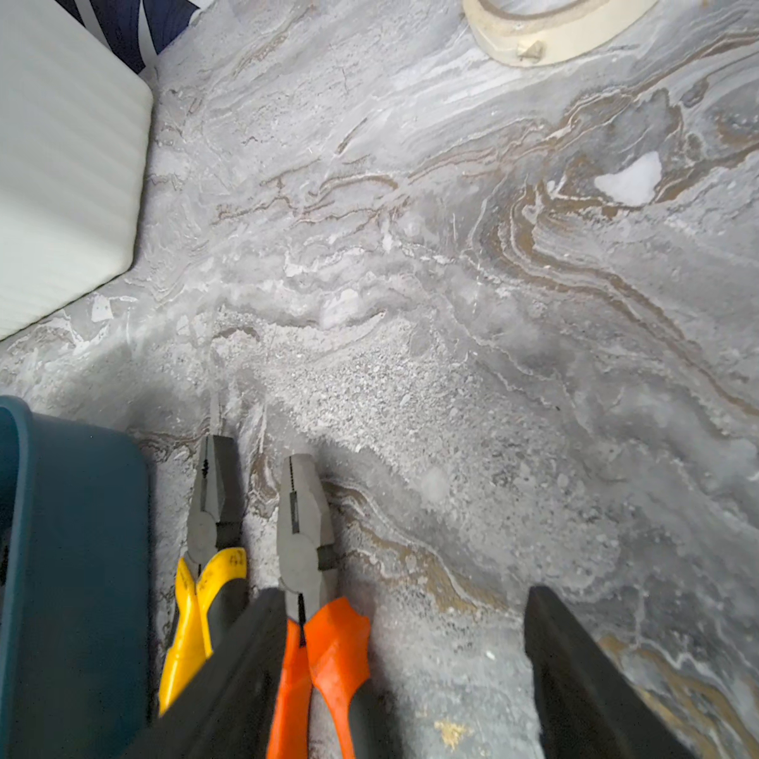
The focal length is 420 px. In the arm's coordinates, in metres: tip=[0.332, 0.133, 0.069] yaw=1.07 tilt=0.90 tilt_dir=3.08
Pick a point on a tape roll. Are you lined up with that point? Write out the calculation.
Tape roll: pixel (550, 26)
Where the gripper would land if lowered vertically: (493, 583)
Error right in the picture ≈ 0.042 m
Error up in the picture ≈ 0.193 m
Picture right, in the arm's axes = (cos(yaw), sin(yaw)) = (cos(1.07), sin(1.07)) = (0.480, 0.877)
Picture up, in the arm's axes = (-sin(yaw), cos(yaw)) = (-0.877, 0.480)
Move = error right * picture right + error up * picture up = 0.042 * (0.480, 0.877) + 0.193 * (-0.877, 0.480) = (-0.149, 0.129) m
Target = tip + move = (0.332, 0.133) + (-0.149, 0.129) = (0.183, 0.262) m
Distance to move = sqrt((-0.149)^2 + 0.129^2) = 0.197 m
Lined up (within 0.02 m)? 0.197 >= 0.02, so no
